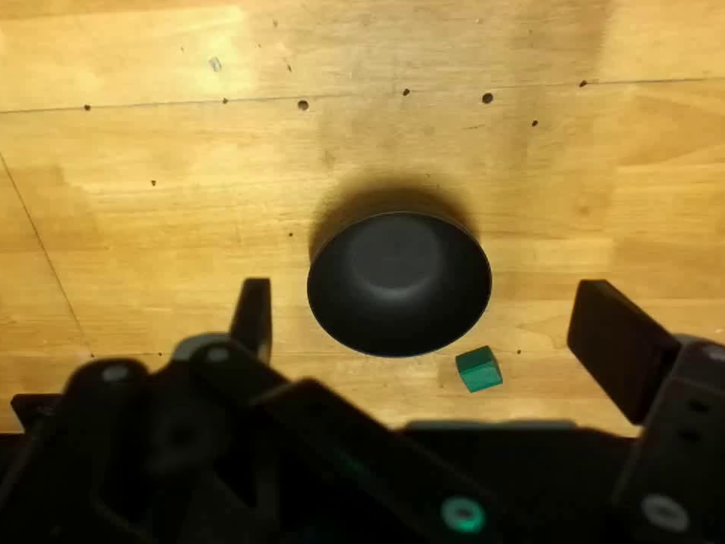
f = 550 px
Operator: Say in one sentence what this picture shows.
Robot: A robot gripper is positioned over a wooden surface holding a black bowl and a small green block.
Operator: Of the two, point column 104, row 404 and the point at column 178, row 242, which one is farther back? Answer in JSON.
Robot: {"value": "point at column 178, row 242"}
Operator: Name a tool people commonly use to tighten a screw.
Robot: A screwdriver
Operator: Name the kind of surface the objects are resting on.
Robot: A light wooden surface
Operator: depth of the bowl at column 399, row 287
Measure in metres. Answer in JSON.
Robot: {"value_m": 0.622}
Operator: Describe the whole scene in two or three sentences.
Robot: An empty black bowl sits on a light wooden surface marked with small dark holes and thin seams. A small green block lies near the bowl, to its lower right. Dark gripper parts reach in from the bottom and sides of the view.
